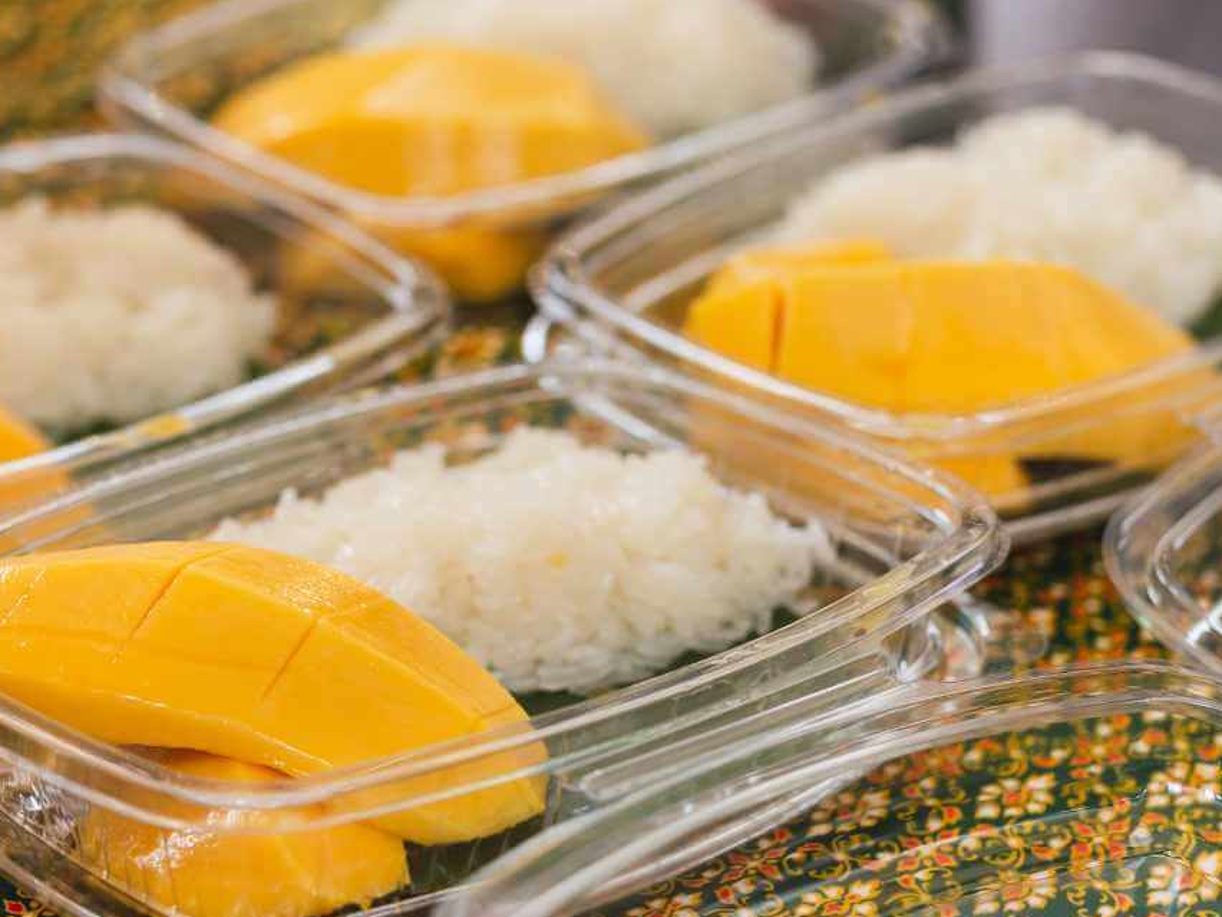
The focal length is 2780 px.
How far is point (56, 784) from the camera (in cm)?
39.8
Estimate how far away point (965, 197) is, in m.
0.568
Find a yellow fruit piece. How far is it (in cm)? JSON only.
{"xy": [234, 669], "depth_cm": 40.5}
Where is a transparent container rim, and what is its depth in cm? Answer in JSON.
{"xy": [124, 764], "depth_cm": 39.3}
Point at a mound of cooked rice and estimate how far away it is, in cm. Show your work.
Pixel: (560, 557)
Opposite edges: (223, 524), (806, 579)
Span in pixels = √((806 − 223)² + (579 − 524)²) = 586 px
Actual span ≈ 9.5 cm
Distance = focal length × actual span ÷ span in pixels = 2780 × 9.5 ÷ 586 = 45.1 cm
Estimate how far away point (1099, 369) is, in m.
0.518
